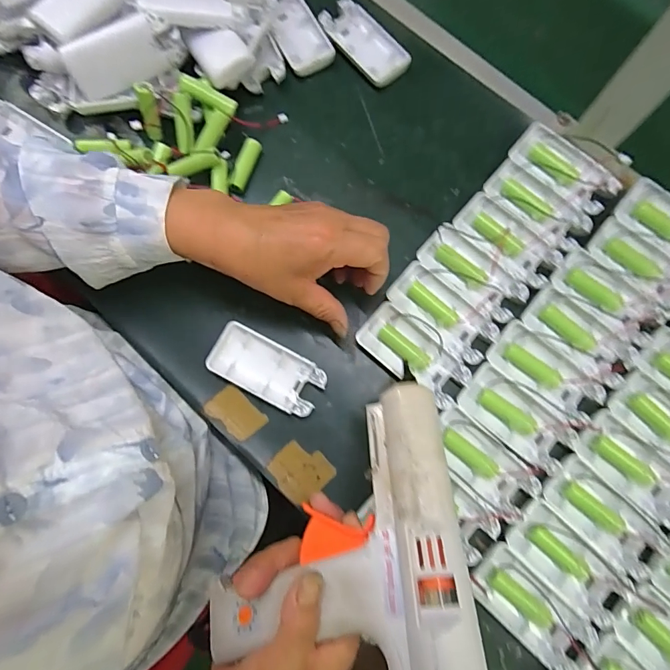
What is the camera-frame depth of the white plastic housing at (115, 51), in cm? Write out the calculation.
Opposite edges: (70, 77), (156, 39)
True size across the line of sight: about 8.3 cm
Size in pixels = sqrt((156 - 70)^2 + (77 - 39)^2) = 94 px
Focal length: about 410 px
Depth = focal length * true size / size in pixels = 410 * 8.3 / 94 = 36.2 cm
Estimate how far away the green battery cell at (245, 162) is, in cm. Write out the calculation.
Opposite edges: (256, 139), (233, 192)
True size across the line of sight: about 5.3 cm
Size in pixels = sqrt((256 - 233)^2 + (192 - 139)^2) = 58 px
Depth = focal length * true size / size in pixels = 410 * 5.3 / 58 = 37.5 cm
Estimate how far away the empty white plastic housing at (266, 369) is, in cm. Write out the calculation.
Opposite edges: (210, 350), (314, 407)
True size across the line of sight: about 9.9 cm
Size in pixels = sqrt((314 - 210)^2 + (407 - 350)^2) = 119 px
Depth = focal length * true size / size in pixels = 410 * 9.9 / 119 = 34.1 cm
